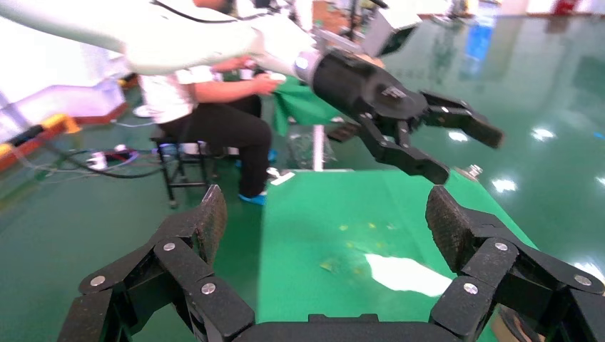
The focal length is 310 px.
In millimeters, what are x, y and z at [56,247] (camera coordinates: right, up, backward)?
(-1351, -399, -1678)

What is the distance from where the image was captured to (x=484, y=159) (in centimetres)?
218.8

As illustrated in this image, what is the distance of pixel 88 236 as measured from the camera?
1.75 meters

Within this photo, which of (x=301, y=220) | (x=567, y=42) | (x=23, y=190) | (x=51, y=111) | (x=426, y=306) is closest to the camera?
(x=426, y=306)

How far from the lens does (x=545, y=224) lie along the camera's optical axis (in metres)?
1.67

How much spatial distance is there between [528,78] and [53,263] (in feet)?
14.79

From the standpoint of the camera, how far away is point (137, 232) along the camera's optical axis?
1761 mm

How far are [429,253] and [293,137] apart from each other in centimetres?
196.0

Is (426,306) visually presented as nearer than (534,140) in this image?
Yes

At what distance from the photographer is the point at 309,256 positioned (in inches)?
25.80

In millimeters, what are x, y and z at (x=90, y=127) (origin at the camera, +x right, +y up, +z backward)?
(-1995, 436, -2881)

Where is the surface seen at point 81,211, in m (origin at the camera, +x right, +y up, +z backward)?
(-1.393, -0.230, -1.927)

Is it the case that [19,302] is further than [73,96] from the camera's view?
No

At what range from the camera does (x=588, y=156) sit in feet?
7.17

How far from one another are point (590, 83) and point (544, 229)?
2.73 metres

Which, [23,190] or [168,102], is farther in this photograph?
[23,190]

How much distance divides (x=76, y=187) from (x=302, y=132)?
167.8 centimetres

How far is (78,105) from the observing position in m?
2.83

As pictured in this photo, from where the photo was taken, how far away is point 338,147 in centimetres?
236.4

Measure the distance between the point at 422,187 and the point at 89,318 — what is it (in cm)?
85.3

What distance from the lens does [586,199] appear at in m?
1.82

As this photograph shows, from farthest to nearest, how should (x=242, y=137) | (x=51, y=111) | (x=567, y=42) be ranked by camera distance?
(x=567, y=42), (x=51, y=111), (x=242, y=137)

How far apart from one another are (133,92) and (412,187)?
149.62 inches
